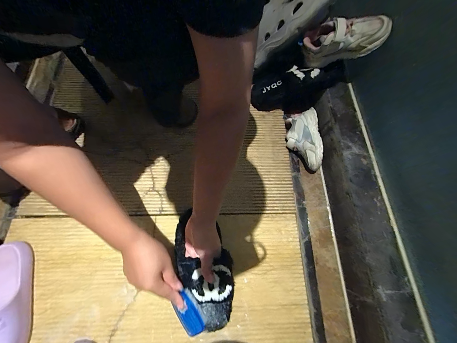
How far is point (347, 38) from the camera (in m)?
0.399
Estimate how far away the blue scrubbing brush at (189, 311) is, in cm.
38.0
